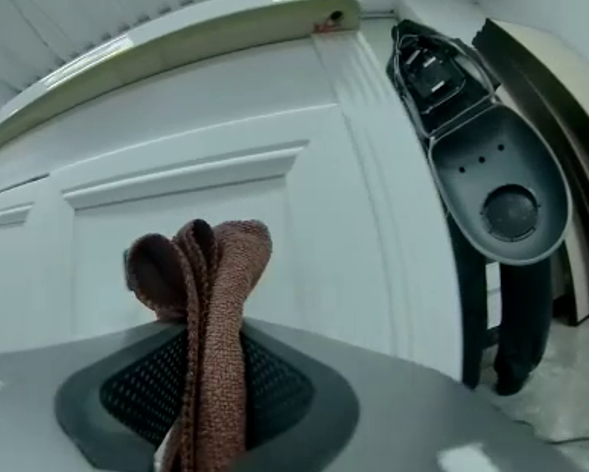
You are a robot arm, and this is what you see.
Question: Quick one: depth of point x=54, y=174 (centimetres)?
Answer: approx. 14.6 centimetres

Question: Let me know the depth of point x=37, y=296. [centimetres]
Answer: approx. 13.2 centimetres

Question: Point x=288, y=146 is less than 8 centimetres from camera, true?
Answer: no

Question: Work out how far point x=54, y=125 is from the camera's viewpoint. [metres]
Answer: approx. 0.164 metres

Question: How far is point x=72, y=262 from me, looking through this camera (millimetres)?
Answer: approx. 140 millimetres

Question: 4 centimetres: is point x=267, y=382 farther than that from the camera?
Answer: yes

